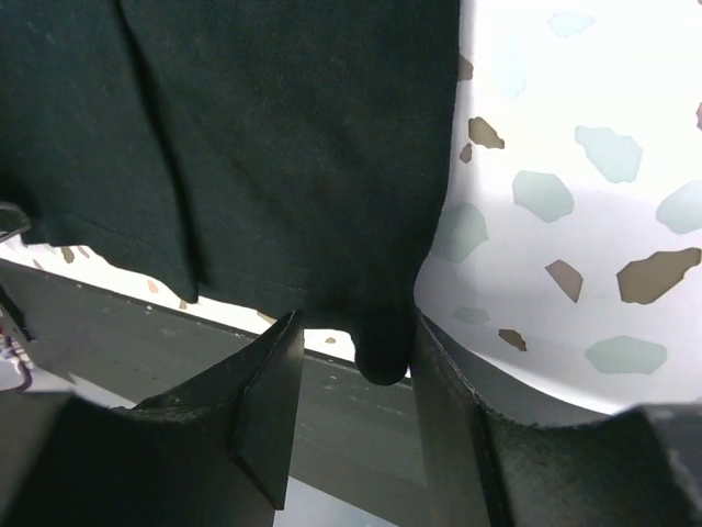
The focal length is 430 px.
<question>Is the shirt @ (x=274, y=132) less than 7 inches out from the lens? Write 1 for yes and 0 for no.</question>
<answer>1</answer>
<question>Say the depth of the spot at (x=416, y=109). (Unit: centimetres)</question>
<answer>approx. 10.5 centimetres</answer>
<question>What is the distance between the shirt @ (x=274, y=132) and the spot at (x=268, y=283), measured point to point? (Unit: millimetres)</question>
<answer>approx. 64 millimetres</answer>
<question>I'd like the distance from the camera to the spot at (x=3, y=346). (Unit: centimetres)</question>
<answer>approx. 44.1 centimetres</answer>
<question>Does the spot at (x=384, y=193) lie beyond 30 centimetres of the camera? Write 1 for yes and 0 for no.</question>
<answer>0</answer>
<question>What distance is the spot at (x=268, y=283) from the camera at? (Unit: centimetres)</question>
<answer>approx. 17.1 centimetres</answer>
